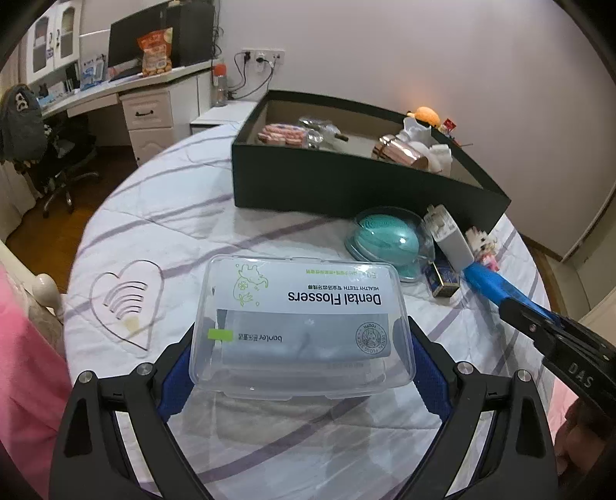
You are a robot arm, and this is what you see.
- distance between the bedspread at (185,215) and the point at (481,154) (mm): 1760
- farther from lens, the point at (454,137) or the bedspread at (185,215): point at (454,137)
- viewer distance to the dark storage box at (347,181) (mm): 170
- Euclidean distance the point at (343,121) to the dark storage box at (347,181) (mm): 227
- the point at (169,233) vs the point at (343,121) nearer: point at (169,233)
